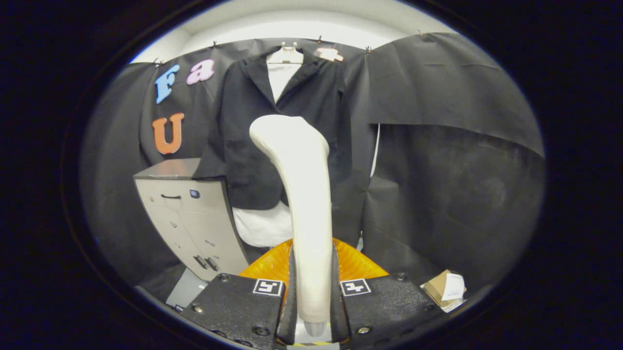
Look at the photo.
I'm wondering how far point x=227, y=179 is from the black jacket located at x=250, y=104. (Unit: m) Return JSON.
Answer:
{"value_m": 0.273}
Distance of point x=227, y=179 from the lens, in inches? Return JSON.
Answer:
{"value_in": 17.0}
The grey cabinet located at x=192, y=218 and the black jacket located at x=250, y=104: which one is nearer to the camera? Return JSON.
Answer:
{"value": "black jacket"}
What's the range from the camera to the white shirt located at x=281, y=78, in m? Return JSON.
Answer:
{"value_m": 0.398}
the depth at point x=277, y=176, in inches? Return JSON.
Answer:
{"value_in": 18.6}
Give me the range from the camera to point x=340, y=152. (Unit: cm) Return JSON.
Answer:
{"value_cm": 54.9}
